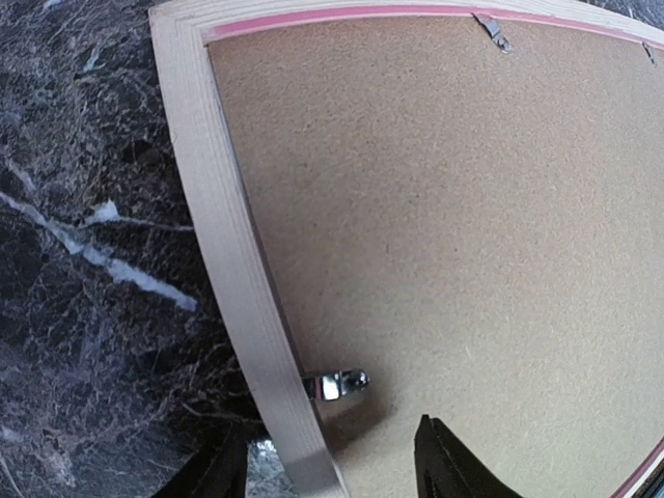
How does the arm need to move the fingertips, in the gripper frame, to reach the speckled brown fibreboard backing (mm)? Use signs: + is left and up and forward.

(-46, 55, 57)

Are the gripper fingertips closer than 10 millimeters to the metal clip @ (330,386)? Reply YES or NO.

NO

